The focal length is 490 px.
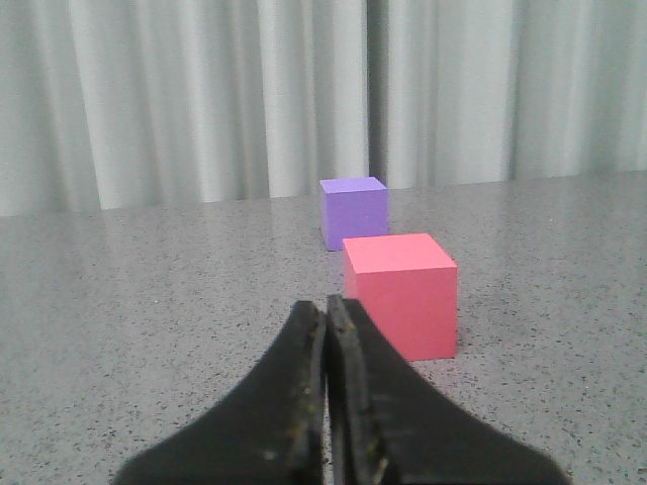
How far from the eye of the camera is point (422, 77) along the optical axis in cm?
71.7

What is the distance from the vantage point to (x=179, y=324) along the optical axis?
1.183ft

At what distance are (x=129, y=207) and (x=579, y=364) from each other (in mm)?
591

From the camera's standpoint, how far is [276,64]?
660 millimetres

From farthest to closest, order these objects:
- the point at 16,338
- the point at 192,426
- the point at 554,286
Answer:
the point at 554,286 → the point at 16,338 → the point at 192,426

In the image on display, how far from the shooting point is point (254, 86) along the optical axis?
0.693 m

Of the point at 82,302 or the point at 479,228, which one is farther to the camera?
the point at 479,228

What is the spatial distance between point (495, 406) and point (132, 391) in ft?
0.661

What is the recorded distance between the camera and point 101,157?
0.668 meters

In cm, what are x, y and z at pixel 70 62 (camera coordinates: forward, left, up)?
(65.1, 33.1, 20.6)

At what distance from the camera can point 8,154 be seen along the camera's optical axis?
659 mm

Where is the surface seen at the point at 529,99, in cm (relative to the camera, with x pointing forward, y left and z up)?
(76.1, -31.2, 18.4)

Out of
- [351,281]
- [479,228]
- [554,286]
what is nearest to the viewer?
[351,281]

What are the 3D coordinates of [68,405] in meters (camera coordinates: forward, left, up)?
(0.278, 0.142, -0.103)

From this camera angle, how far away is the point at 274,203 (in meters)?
0.682

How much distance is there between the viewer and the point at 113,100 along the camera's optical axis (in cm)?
65.9

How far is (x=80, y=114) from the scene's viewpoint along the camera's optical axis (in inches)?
26.36

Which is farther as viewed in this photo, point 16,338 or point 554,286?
point 554,286

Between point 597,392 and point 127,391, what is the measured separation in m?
0.261

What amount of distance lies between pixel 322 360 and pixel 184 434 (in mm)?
43

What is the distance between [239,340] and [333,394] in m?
0.241

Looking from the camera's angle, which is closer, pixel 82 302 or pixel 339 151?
pixel 82 302
